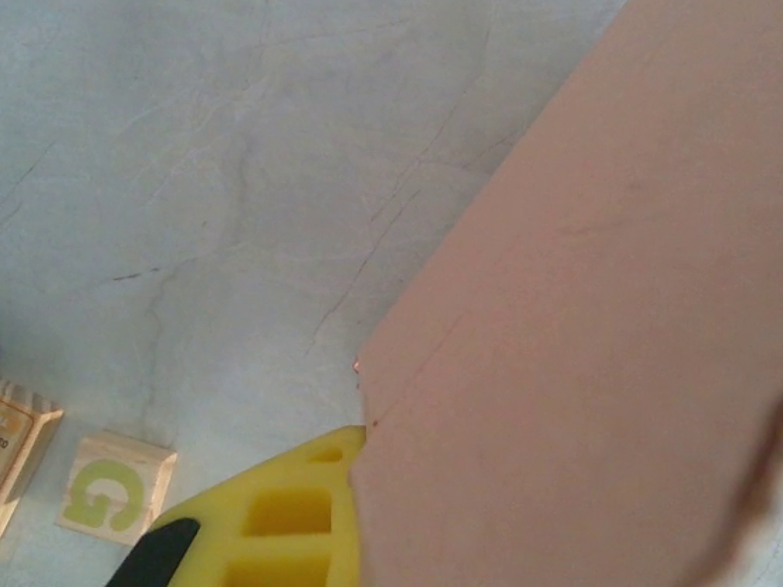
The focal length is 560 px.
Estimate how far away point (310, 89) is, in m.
0.214
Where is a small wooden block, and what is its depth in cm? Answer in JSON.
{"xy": [118, 480], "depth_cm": 18.2}
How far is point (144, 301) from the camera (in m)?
0.204
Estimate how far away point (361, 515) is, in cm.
6.4
